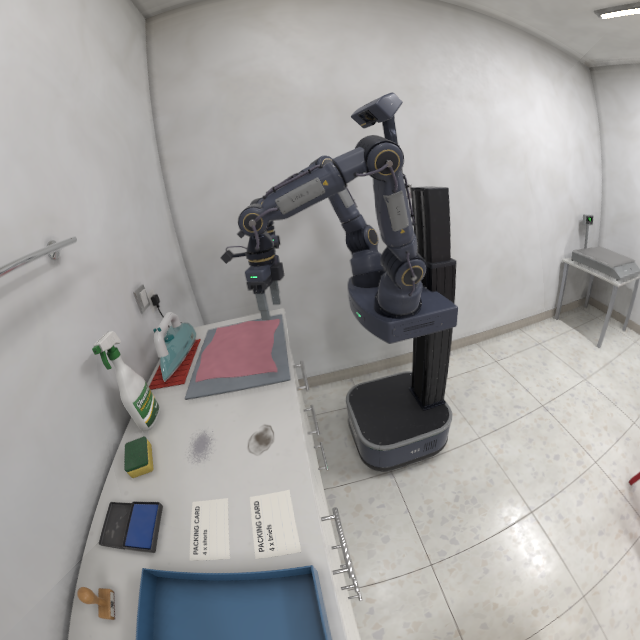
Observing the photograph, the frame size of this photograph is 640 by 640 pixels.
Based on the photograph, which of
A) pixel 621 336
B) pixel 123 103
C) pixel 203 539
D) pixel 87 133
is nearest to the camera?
pixel 203 539

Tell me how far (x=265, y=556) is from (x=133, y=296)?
0.89 m

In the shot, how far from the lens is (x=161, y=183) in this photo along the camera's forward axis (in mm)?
1200

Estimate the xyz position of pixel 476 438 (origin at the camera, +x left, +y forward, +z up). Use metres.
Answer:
(-0.855, 1.310, -0.648)

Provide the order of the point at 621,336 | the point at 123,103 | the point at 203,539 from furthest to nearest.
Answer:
the point at 621,336 > the point at 123,103 > the point at 203,539

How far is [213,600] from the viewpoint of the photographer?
261 mm

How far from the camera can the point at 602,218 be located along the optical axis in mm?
1758

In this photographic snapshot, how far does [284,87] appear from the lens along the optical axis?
1.13 meters

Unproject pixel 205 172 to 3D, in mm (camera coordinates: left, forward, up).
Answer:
(591, 1260, 761)

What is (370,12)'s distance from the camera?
3.076 ft

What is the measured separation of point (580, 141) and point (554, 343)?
1864mm

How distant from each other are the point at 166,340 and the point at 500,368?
2.03m

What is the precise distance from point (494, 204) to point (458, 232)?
0.37 metres

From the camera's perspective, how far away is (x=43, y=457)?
12.52 inches

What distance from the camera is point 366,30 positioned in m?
1.00

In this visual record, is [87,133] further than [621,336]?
No

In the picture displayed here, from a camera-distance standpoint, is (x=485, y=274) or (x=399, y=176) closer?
(x=399, y=176)

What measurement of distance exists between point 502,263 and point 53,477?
2498 mm

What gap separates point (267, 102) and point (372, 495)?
79.04 inches

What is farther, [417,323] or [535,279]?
[535,279]

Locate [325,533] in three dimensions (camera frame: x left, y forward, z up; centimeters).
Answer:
(-1.3, 56.1, -51.9)

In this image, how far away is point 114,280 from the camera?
2.428 feet

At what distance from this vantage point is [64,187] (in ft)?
1.59
